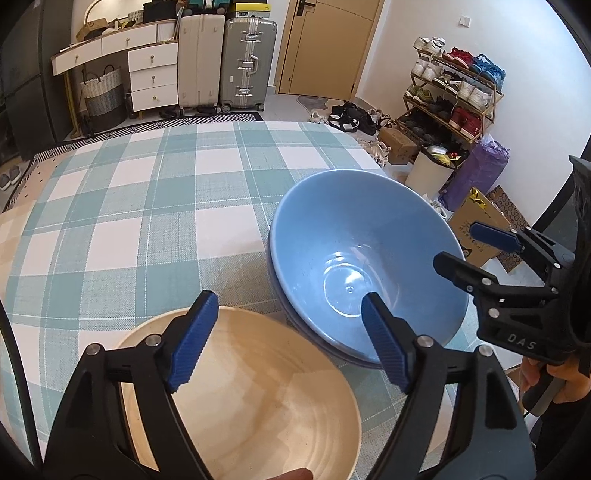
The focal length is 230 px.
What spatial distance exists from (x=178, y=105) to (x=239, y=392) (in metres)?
2.030

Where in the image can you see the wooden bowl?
(266, 402)

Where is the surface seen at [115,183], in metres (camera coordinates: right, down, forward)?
(-0.306, -0.094, 0.294)

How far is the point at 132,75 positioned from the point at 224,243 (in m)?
1.839

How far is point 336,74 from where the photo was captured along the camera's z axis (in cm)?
220.1

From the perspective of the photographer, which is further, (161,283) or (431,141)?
(431,141)

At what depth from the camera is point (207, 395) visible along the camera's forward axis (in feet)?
0.516

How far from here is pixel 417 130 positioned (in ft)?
5.310

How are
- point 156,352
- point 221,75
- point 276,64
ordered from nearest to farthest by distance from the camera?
point 156,352 < point 221,75 < point 276,64

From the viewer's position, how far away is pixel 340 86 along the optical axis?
93.02 inches

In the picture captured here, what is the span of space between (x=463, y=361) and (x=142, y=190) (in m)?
0.407

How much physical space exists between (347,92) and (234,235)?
9.723 ft

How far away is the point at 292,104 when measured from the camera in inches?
81.34

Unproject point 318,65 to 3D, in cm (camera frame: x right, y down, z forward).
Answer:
(27.6, -198.4, 204.4)

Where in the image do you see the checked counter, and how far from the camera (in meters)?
[120,223], 0.253 meters

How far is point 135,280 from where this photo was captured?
8.45 inches

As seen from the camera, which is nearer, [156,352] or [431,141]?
[156,352]

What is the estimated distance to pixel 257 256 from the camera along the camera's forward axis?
10.81 inches

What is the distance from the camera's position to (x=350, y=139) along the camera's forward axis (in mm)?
539
